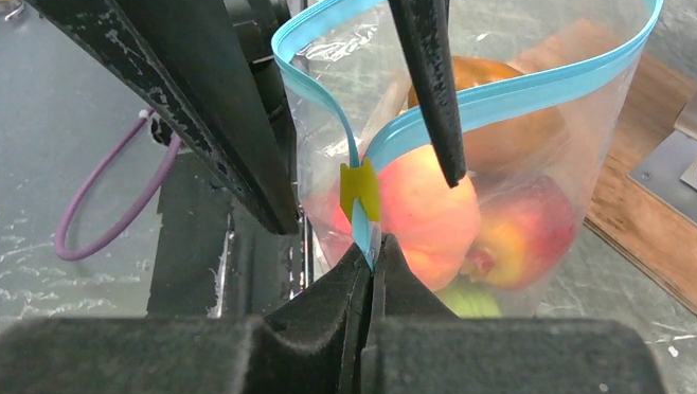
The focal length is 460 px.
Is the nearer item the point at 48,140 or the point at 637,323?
the point at 637,323

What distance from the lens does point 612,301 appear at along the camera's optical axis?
332 mm

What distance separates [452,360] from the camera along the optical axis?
0.032 m

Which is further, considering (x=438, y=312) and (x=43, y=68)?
(x=43, y=68)

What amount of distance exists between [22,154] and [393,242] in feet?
1.526

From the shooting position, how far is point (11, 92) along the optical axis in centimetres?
51.8

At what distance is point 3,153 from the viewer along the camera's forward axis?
0.468m

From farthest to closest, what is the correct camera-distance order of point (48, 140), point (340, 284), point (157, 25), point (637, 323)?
point (48, 140), point (637, 323), point (340, 284), point (157, 25)

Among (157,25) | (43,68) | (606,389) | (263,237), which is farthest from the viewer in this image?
(43,68)

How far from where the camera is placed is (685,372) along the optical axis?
0.298 m

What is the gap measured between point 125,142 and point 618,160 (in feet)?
1.512

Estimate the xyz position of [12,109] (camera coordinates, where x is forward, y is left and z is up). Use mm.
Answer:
(504, 343, 90)

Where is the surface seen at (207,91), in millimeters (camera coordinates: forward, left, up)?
(89, 26, 20)

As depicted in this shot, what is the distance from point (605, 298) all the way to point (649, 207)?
9.3cm

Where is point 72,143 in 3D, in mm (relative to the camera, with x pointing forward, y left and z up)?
(468, 264, 52)

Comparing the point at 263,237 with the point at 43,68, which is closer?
the point at 263,237

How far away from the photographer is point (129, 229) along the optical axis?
406mm

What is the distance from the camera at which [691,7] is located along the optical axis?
0.525 meters

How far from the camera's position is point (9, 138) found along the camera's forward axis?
47.9cm

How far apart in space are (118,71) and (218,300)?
0.977 ft

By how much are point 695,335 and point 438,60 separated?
35.3 cm

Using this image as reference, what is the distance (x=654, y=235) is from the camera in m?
0.346

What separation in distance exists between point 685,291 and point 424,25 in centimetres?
35.3
